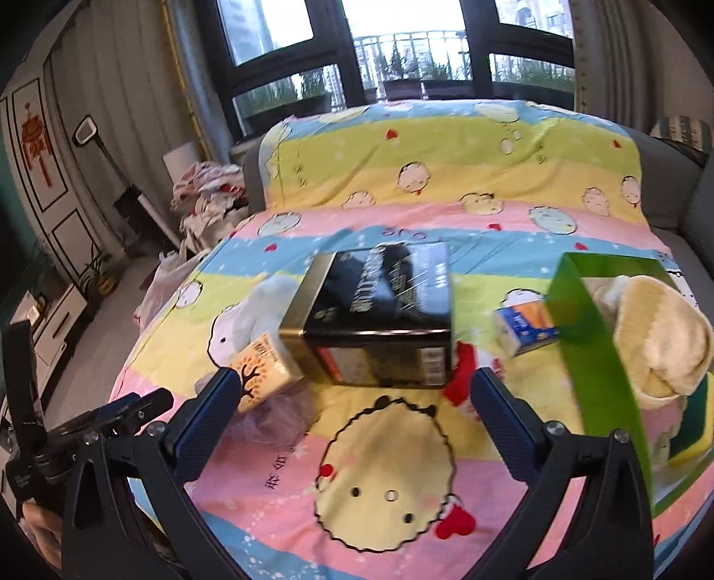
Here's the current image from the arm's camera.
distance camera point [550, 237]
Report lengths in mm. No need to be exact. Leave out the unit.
373
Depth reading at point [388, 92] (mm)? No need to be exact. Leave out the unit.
1037
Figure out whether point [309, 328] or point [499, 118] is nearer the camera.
point [309, 328]
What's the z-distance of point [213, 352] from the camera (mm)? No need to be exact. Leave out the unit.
339
